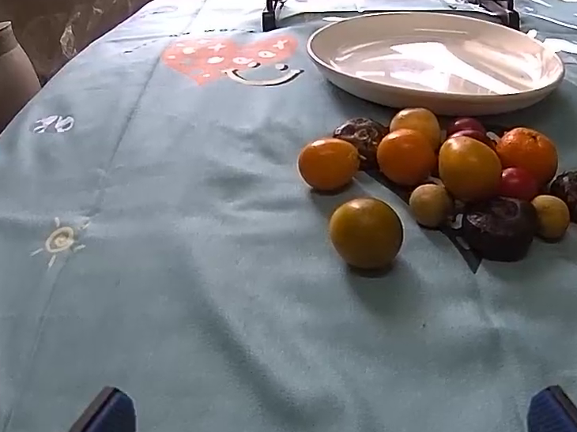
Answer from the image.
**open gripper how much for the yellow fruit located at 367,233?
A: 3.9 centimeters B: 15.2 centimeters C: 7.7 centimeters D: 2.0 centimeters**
A

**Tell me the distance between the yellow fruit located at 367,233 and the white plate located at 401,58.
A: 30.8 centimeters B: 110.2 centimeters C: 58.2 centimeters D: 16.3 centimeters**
A

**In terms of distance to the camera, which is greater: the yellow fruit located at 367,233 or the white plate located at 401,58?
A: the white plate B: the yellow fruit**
A

